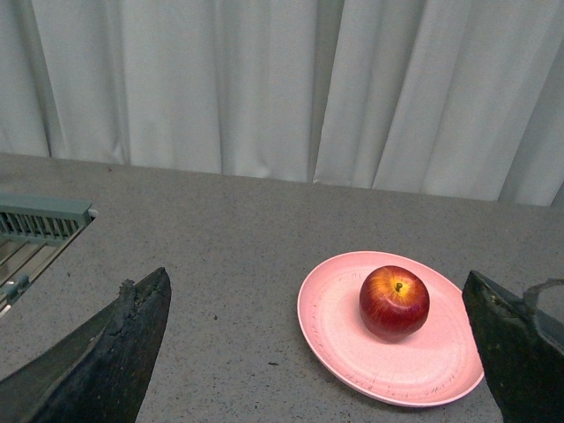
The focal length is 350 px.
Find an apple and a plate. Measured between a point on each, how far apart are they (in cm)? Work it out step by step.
Apple: at (394, 302), depth: about 38.1 cm
Plate: at (336, 339), depth: about 41.3 cm
Offset across the image: about 7.8 cm
Depth offset = 41.3 - 38.1 = 3.2 cm
Straight-line distance = sqrt(offset across the image^2 + depth offset^2) = sqrt(7.8^2 + 3.2^2) = 8.4 cm
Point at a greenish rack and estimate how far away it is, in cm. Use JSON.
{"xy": [35, 224], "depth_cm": 65.1}
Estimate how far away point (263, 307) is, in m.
0.456
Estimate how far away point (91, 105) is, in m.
0.713
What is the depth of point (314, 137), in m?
0.710
